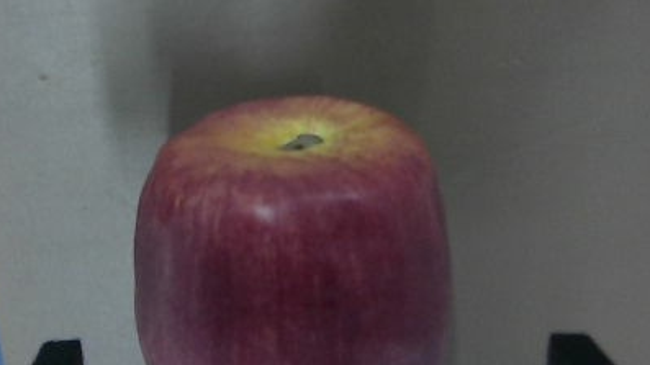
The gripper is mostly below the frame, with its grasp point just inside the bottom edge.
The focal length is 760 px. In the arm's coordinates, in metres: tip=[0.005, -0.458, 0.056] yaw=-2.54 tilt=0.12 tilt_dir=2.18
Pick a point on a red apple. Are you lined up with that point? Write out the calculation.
Red apple: at (290, 275)
Going straight down, the gripper lands at: (310, 353)
Offset right in the picture ~ -0.004 m
Offset up in the picture ~ 0.024 m
Picture right, in the arm's axes = (cos(yaw), sin(yaw)) = (cos(-2.54), sin(-2.54)) = (-0.824, -0.566)
Picture up, in the arm's axes = (-sin(yaw), cos(yaw)) = (0.566, -0.824)
Move = offset right * picture right + offset up * picture up = -0.004 * (-0.824, -0.566) + 0.024 * (0.566, -0.824) = (0.017, -0.018) m
Target = tip + move = (0.005, -0.458) + (0.017, -0.018) = (0.022, -0.476) m
Distance to move = sqrt(0.017**2 + (-0.018)**2) = 0.025 m
Lined up (within 0.02 m)? 0.025 >= 0.02, so no
